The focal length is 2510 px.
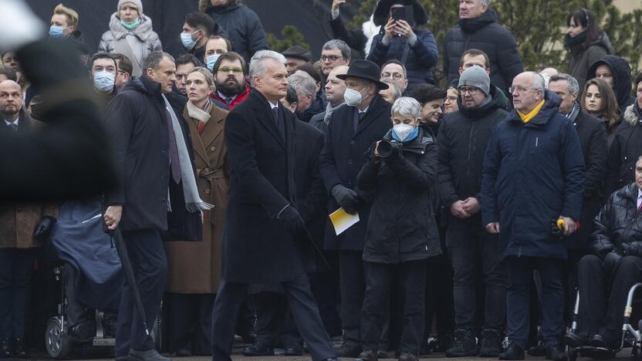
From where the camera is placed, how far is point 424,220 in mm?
18078

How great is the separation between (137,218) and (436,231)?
230cm

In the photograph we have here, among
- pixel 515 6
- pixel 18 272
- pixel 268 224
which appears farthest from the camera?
pixel 515 6

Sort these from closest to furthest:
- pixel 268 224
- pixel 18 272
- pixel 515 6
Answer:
1. pixel 268 224
2. pixel 18 272
3. pixel 515 6

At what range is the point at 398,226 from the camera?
59.0 ft

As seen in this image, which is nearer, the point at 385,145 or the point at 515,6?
the point at 385,145

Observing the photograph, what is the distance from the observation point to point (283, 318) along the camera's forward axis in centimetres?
1983

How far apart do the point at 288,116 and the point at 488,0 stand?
6.94 meters

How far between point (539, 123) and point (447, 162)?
1.17 metres

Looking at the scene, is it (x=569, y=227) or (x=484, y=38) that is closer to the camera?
(x=569, y=227)

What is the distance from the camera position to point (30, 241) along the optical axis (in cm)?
1952

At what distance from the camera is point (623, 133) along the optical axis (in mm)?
19906

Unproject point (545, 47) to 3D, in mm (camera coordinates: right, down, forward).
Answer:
(2801, -1663, 31312)

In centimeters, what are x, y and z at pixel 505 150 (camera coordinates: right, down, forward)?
(138, -22, 1880)

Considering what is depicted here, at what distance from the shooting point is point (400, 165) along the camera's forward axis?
17.6 metres

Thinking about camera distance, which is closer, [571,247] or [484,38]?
[571,247]

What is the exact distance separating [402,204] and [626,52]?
12.6 metres

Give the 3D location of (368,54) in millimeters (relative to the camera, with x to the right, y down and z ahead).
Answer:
(463, -1231, 24453)

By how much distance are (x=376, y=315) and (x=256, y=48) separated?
7680 millimetres

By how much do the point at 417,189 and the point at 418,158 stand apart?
0.36 m

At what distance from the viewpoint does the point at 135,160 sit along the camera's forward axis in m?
17.6

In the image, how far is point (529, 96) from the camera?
1902cm

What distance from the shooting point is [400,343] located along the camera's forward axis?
18.3m
